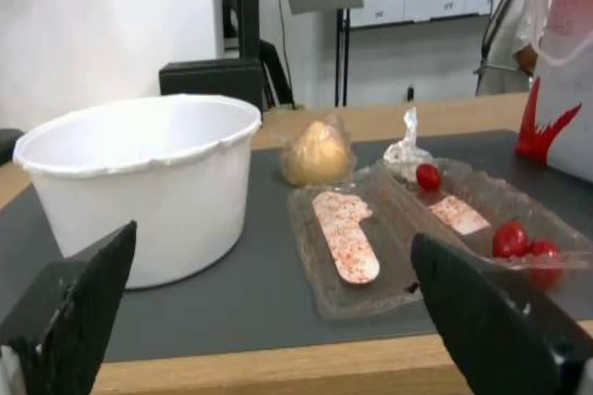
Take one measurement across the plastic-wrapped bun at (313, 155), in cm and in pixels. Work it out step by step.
True span: about 8.9 cm
Edge pixels: (281, 166), (349, 143)
Span in pixels = sqrt((349 - 281)^2 + (166 - 143)^2) = 72 px
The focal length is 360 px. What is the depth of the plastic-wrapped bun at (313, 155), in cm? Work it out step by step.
Distance = focal length * true span / span in pixels = 360 * 8.9 / 72 = 44.5 cm
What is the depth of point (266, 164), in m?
0.540
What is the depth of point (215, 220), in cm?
31.6
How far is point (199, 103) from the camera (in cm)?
43.8
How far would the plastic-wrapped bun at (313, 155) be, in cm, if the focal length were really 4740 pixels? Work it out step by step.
Distance = focal length * true span / span in pixels = 4740 * 8.9 / 72 = 585.9 cm
